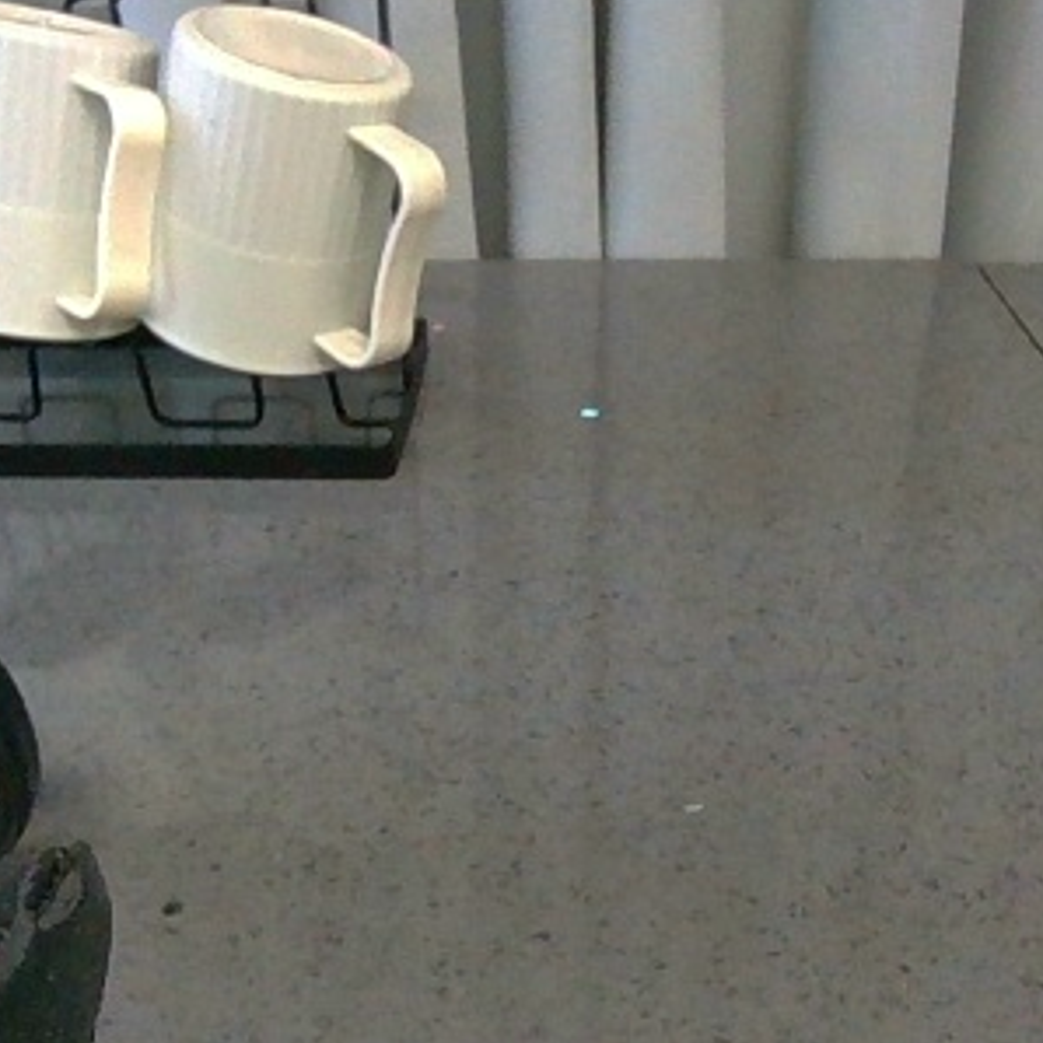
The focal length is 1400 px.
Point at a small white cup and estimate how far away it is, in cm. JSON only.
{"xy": [5, 236], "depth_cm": 44.5}
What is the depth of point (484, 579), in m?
0.441
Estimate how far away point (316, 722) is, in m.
0.377
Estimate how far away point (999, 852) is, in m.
0.329
